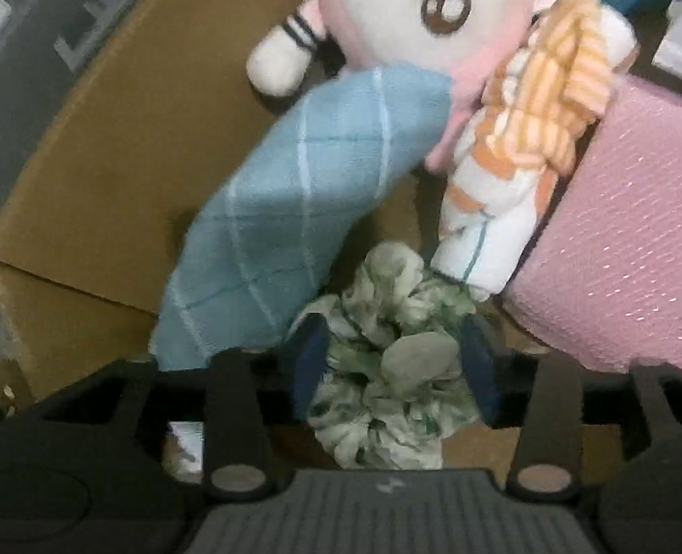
> Camera-to-spot at (x=605, y=360) range?
The camera is 156 mm from the spot at (x=605, y=360).
> Camera-to-spot at (x=629, y=251) range?
The camera is 161 mm from the spot at (x=629, y=251).
> Camera-to-spot at (x=609, y=262) range?
The camera is 164 mm from the spot at (x=609, y=262).
> Camera-to-spot at (x=577, y=86) range?
The camera is 167 mm from the spot at (x=577, y=86).
